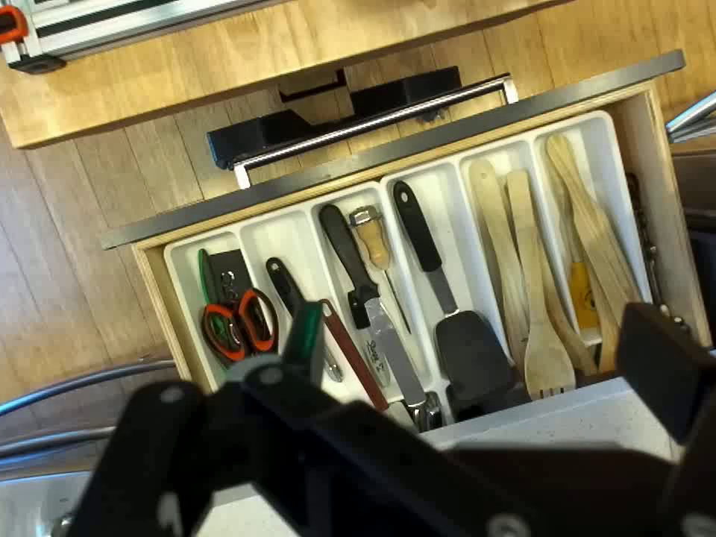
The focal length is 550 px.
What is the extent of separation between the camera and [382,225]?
2.447 ft

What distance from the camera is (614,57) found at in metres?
1.338

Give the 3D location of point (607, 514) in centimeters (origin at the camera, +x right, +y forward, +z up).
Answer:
(3.8, 8.2, -3.7)

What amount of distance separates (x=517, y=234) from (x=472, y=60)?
77.3 centimetres

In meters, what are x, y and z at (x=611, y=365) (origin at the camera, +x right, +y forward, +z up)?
(0.328, 0.700, -0.126)

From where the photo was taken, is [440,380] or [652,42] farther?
[652,42]

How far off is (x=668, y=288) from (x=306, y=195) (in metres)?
0.475

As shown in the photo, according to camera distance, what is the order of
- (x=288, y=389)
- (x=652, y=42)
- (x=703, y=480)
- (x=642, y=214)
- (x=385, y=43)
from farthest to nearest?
(x=652, y=42)
(x=642, y=214)
(x=385, y=43)
(x=288, y=389)
(x=703, y=480)

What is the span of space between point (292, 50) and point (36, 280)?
3.896 feet

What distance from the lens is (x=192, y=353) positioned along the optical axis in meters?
0.706

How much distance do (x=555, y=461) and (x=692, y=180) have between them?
70.9cm

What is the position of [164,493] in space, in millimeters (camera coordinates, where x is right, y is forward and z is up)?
(-30, 86, -35)

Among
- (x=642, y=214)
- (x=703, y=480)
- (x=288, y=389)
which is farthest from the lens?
(x=642, y=214)

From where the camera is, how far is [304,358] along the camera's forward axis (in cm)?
12.8

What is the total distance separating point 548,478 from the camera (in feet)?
0.294

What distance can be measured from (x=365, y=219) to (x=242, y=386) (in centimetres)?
62.4

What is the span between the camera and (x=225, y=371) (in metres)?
0.741

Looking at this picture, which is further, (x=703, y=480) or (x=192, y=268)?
(x=192, y=268)

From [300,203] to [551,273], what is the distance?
347mm

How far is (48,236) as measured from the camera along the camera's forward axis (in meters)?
1.458

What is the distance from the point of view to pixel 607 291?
0.686m

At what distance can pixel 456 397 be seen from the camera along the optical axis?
29.14 inches

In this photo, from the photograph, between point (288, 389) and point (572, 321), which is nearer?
point (288, 389)
